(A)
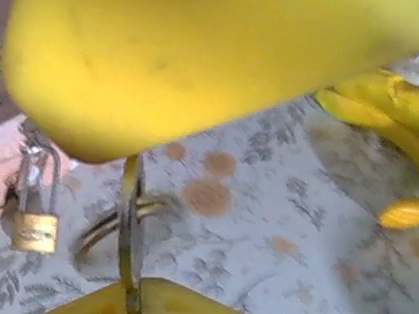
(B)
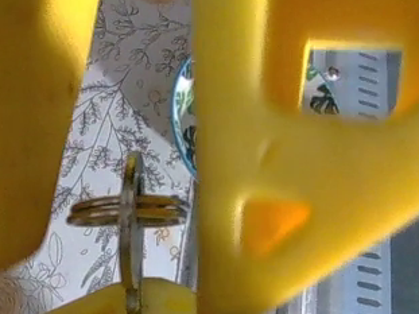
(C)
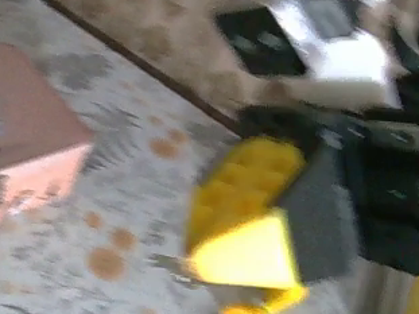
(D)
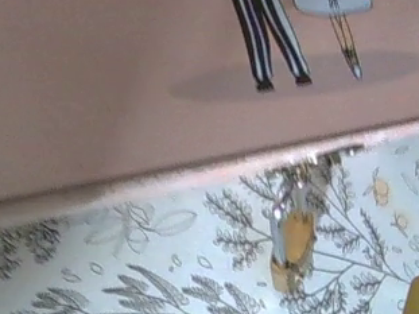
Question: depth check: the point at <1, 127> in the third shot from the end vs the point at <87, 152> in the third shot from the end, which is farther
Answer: The more distant is the point at <87, 152> in the third shot from the end.

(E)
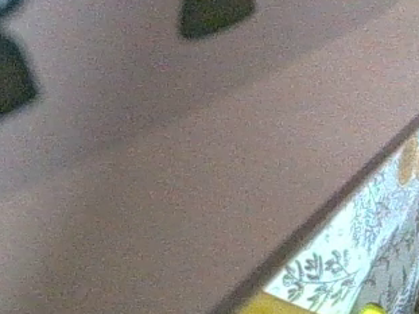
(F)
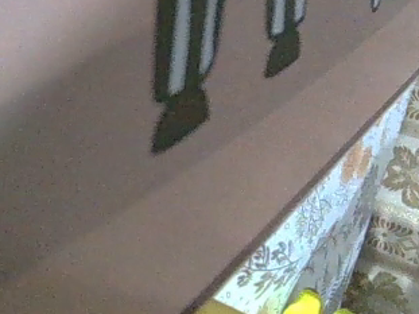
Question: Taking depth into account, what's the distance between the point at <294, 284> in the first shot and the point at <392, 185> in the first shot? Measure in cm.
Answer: roughly 14.2 cm

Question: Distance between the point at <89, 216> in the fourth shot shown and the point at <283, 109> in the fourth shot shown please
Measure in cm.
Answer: Just about 9.3 cm.

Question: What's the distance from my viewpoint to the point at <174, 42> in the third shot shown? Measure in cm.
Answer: About 86.0 cm.

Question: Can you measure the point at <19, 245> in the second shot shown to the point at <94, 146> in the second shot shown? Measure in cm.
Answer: About 28.8 cm apart.

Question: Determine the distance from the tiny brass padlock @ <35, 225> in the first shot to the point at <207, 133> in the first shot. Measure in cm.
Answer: 18.5 cm or so.

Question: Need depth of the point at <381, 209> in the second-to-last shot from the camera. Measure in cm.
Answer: It's about 36.2 cm away.

